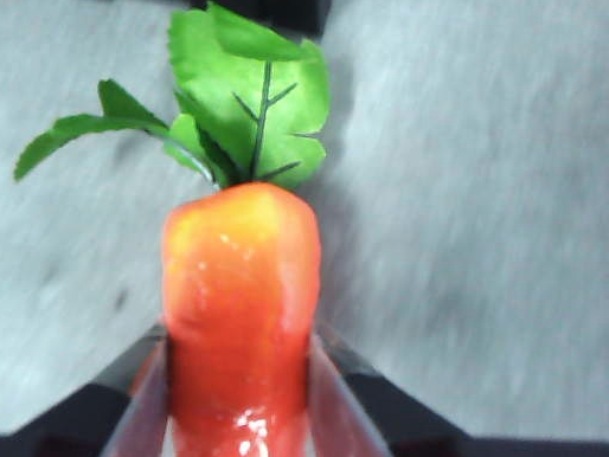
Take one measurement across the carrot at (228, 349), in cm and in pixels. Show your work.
Physical size ≈ 3.0 cm
Opposite edges: (171, 349), (306, 349)
Apparent size = 306 - 171 = 135 px
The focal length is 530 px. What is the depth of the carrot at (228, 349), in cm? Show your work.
Depth = focal length * physical size / apparent size = 530 * 3.0 / 135 = 11.8 cm
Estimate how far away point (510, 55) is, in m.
0.15
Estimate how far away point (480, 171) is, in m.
0.15
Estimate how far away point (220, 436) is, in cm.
11.2
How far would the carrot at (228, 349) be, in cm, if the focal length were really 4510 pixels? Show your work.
Depth = focal length * physical size / apparent size = 4510 * 3.0 / 135 = 100.2 cm
